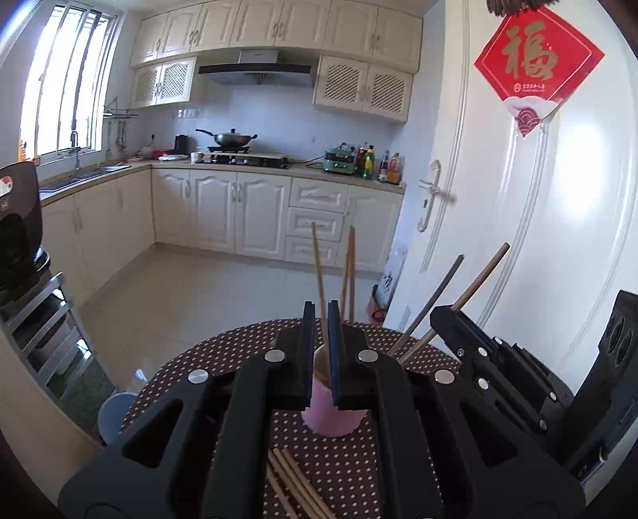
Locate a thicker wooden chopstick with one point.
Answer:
(479, 279)

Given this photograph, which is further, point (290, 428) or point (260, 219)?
point (260, 219)

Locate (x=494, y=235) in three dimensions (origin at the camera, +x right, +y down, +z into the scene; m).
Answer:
(0.403, -0.028, 0.468)

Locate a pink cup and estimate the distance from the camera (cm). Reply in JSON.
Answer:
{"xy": [335, 419], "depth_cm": 21.6}

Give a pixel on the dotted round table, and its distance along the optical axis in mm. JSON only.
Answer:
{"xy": [239, 347], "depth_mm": 352}

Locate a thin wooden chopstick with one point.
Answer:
(317, 263)

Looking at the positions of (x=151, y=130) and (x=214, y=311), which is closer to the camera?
(x=214, y=311)

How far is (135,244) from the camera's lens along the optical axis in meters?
1.536

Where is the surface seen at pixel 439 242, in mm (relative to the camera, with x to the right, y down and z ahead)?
(368, -15, 702)

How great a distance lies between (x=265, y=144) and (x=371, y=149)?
0.929 m

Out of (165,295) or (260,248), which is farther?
(260,248)

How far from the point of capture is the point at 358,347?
0.084 m

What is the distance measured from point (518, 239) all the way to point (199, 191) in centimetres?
188.4

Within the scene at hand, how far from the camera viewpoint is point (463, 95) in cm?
54.0

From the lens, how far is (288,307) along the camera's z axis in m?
1.502

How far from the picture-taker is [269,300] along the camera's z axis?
153.7 centimetres

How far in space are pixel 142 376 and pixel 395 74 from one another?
8.352 feet

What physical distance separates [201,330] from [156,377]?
105.0 centimetres

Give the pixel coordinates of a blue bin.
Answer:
(112,411)

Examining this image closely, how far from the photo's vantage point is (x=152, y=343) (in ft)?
3.288

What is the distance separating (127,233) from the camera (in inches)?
55.89

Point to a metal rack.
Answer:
(44,319)

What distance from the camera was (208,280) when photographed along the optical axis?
1.609 m
